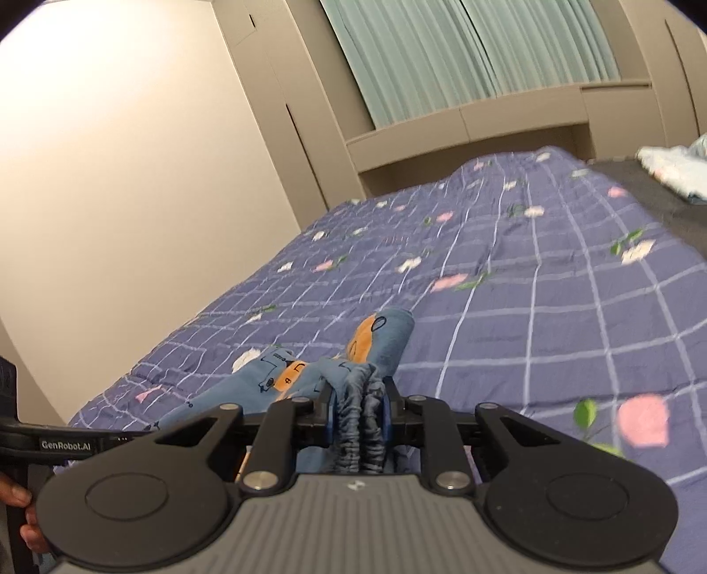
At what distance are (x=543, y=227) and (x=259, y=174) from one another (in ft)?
6.076

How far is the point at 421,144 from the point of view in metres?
1.587

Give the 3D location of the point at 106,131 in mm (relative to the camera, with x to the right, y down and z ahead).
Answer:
(-1185, -838, 1032)

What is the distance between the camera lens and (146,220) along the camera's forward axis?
1.265 m

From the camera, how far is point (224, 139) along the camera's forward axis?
1.652 m

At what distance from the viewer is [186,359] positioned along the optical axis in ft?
1.668

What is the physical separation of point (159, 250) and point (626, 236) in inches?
64.67

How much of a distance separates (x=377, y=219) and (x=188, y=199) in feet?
3.645

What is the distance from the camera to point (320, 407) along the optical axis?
10.2cm

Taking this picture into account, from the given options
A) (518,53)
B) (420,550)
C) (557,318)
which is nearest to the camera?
(420,550)

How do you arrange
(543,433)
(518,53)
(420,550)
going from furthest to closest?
(518,53) → (543,433) → (420,550)

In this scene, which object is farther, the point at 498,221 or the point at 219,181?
the point at 219,181

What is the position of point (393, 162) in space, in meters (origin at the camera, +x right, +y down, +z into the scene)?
(0.202, -0.824, 1.711)

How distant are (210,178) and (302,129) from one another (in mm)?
642

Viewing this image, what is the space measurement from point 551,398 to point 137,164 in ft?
5.698

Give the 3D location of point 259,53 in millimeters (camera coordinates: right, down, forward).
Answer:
(-632, -1658, 1578)

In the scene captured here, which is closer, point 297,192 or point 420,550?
point 420,550

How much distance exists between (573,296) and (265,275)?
683mm

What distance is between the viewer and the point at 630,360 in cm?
17.7

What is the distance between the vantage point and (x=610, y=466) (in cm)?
4.9

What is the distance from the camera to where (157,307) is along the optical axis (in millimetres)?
1308

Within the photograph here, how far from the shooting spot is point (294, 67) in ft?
5.135
